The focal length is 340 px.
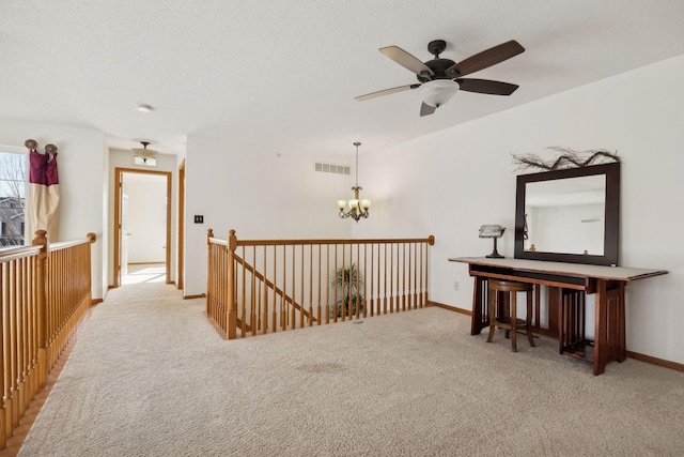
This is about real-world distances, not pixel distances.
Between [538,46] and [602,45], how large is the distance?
0.47 metres

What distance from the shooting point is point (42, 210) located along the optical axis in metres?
4.37

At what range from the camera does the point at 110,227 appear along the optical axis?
5.80 meters

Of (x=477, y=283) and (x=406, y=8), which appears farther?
(x=477, y=283)

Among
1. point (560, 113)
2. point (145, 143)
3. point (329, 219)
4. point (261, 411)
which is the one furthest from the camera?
point (329, 219)

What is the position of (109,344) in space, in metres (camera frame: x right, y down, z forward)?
(-2.13, 1.06, 3.11)

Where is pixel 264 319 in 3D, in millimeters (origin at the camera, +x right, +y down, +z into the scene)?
(-797, 934, 3479)

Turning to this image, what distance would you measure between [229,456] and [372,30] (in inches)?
105

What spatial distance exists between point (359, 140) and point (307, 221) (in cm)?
176

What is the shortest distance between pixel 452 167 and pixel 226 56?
10.1 ft

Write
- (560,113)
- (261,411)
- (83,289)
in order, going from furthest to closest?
(83,289) → (560,113) → (261,411)

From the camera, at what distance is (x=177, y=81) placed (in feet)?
10.3

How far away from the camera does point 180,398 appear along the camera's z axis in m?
2.15

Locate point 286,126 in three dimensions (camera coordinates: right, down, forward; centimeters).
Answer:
(-73, -135, 451)

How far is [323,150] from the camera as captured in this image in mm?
5801

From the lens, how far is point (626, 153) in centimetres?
293

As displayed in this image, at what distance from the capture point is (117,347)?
3029 mm

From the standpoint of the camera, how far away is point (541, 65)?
111 inches

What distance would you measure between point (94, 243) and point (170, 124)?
201 centimetres

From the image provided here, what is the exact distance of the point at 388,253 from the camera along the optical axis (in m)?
5.62

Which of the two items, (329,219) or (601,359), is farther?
(329,219)

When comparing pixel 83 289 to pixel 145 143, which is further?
pixel 145 143

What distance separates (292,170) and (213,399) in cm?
435
